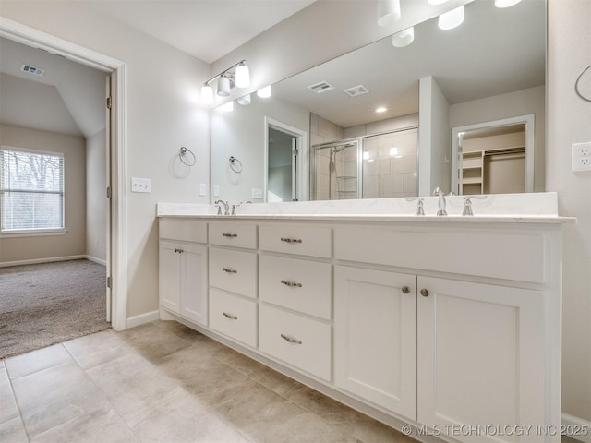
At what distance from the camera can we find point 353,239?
1195mm

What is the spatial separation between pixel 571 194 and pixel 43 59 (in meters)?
5.06

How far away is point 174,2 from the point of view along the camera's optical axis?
194 centimetres

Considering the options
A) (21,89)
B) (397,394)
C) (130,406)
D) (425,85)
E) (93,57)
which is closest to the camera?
(397,394)

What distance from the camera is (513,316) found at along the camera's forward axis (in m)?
0.86

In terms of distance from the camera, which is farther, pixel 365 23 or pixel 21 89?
pixel 21 89

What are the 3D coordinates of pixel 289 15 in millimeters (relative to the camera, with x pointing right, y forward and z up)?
(-44, 2053, 1528)

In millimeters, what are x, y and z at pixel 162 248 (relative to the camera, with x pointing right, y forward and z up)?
(-1121, 2330, -229)

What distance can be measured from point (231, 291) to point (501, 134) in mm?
1671

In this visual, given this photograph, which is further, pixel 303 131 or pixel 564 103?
pixel 303 131

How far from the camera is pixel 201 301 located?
193 centimetres

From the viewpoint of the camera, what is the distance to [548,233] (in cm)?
81

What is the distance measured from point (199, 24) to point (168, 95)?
0.62m

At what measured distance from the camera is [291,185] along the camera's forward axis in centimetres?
213

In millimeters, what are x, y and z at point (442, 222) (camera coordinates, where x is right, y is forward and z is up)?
(518, 975, -5)

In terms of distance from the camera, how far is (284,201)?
216cm

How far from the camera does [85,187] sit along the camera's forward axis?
17.8 feet

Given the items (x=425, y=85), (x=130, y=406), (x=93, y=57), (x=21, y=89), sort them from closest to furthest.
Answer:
1. (x=130, y=406)
2. (x=425, y=85)
3. (x=93, y=57)
4. (x=21, y=89)

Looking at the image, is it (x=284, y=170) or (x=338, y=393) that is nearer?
(x=338, y=393)

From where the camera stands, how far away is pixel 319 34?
1.90 meters

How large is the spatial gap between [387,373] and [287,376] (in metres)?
0.66

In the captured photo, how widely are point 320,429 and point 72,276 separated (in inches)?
168

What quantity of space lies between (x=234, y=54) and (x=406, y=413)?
283 centimetres
